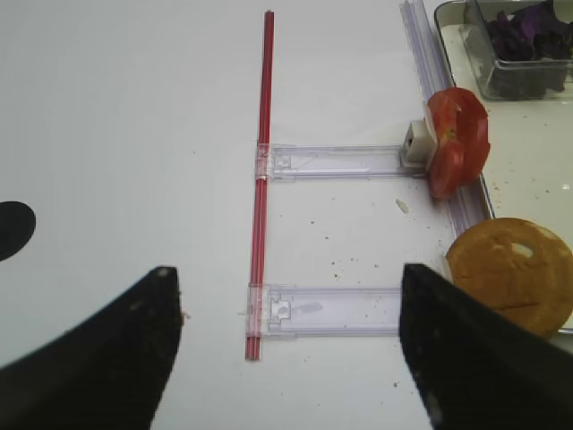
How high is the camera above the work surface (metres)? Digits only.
0.327
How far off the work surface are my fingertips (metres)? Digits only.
0.210
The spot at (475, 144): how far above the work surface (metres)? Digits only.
0.059
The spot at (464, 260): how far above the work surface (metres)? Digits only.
0.033
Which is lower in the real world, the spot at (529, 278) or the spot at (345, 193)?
spot at (345, 193)
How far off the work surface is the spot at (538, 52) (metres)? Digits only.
0.035
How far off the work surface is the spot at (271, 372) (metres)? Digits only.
0.000
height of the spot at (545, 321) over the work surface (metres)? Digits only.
0.053
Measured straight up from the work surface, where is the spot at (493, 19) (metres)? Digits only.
0.028
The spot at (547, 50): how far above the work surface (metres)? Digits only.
0.038
